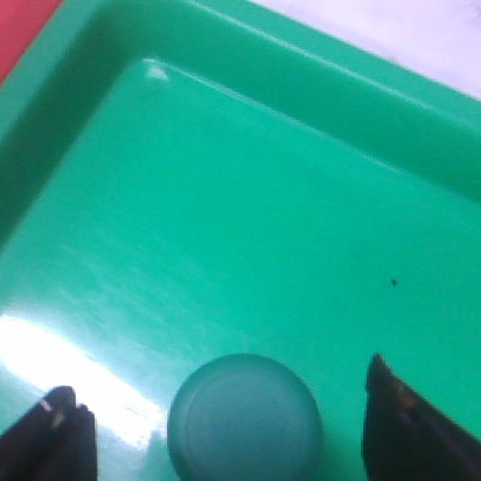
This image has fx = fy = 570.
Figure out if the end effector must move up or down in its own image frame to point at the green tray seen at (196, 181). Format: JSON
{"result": "up"}

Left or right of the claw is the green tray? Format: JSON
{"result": "left"}

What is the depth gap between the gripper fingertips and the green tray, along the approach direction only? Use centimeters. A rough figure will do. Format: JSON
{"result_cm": 15}

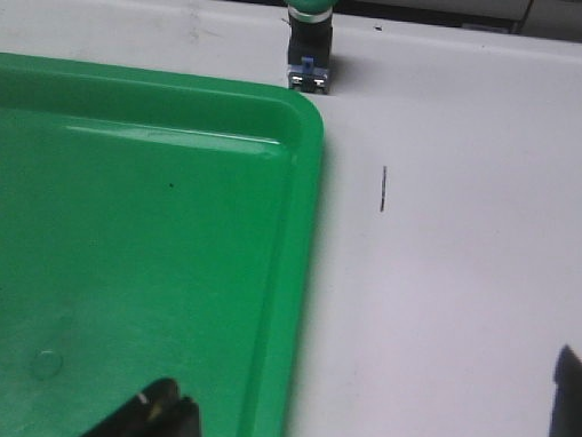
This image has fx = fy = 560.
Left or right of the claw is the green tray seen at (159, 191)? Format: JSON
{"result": "left"}

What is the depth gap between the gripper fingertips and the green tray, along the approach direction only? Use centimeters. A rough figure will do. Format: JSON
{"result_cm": 26}

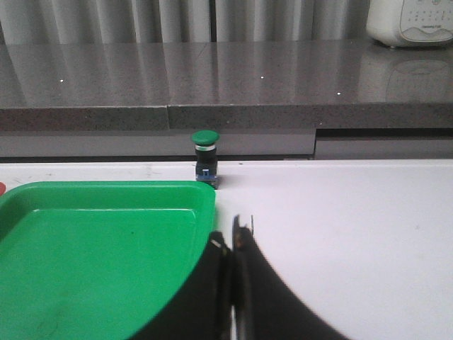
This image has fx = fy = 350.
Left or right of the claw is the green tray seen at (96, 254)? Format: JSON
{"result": "left"}

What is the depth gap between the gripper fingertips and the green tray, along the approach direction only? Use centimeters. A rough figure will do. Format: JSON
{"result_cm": 21}

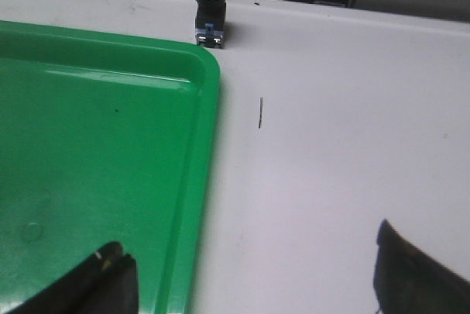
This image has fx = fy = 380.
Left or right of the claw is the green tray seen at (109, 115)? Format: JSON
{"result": "left"}

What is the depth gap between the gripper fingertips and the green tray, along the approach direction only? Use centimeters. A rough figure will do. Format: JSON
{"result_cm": 26}

